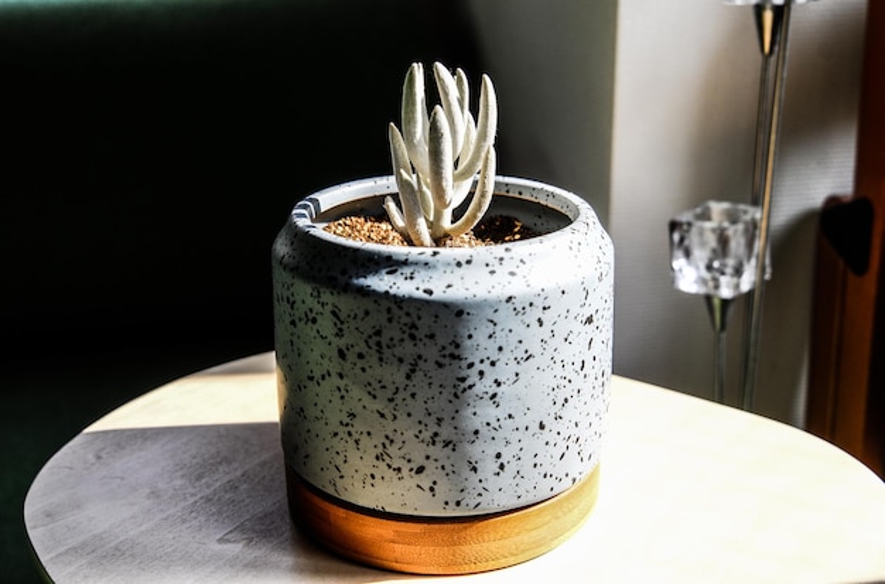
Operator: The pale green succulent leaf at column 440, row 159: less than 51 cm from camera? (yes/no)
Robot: no
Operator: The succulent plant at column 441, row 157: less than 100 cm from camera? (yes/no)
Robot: yes
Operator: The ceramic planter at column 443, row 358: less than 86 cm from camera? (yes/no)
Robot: yes
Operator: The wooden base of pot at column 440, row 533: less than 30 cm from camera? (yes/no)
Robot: no
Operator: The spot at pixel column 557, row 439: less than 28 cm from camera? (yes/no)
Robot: no
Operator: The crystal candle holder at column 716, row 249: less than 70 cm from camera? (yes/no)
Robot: no
